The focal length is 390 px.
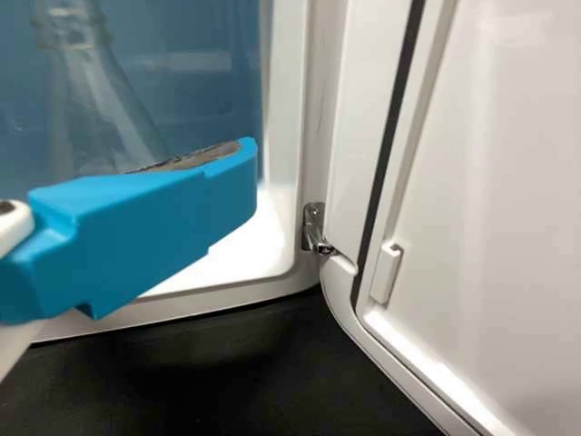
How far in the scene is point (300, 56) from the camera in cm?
16.7

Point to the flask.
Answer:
(83, 101)

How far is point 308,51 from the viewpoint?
0.534 ft

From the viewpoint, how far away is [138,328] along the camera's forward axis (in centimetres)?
21.9

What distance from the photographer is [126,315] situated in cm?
21.5

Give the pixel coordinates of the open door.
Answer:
(490, 182)

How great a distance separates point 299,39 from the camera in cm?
16.6

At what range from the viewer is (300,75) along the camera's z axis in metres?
0.171
